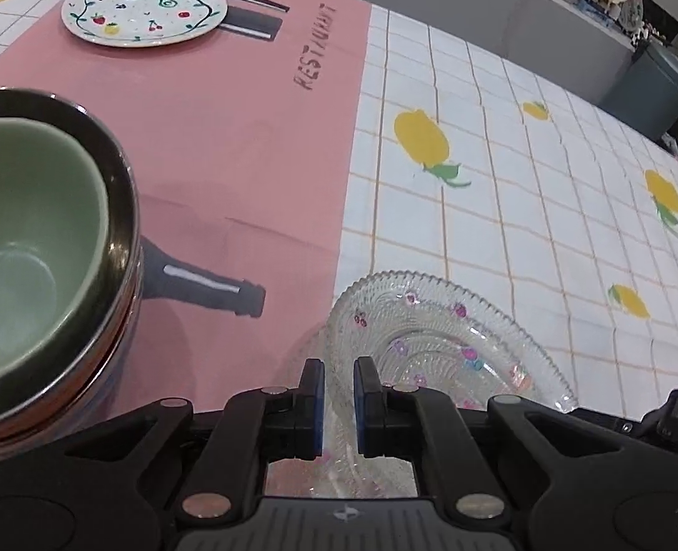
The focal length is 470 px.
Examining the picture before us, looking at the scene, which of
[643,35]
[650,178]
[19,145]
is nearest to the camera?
[19,145]

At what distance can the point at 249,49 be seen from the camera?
344 millimetres

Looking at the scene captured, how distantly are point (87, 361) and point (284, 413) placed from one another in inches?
2.17

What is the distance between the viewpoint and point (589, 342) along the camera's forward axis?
11.60 inches

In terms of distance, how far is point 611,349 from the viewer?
0.299 metres

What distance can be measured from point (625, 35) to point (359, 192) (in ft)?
5.443

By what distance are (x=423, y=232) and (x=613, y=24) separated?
1615mm

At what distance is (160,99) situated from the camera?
286 millimetres

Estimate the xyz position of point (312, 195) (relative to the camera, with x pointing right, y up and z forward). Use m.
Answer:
(-0.016, 0.049, 0.283)

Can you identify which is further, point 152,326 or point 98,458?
point 152,326

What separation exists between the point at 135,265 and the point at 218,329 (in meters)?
0.097

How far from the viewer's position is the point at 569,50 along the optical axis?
1320 millimetres

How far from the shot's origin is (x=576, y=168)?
412 mm

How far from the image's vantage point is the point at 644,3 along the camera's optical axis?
4.240 feet

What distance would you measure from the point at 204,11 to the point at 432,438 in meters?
0.394

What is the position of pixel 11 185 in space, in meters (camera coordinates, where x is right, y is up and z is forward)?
(-0.121, 0.032, 0.139)

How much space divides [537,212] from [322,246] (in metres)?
0.191

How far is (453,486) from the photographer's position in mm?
65

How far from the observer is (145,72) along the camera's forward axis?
29.6cm

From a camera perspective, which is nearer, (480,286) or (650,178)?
(480,286)

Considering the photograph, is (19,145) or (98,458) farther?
(19,145)

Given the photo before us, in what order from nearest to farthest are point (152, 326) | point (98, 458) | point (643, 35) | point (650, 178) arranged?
point (98, 458) → point (152, 326) → point (650, 178) → point (643, 35)

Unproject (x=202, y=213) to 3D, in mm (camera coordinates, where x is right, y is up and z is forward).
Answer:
(-76, 34, 250)
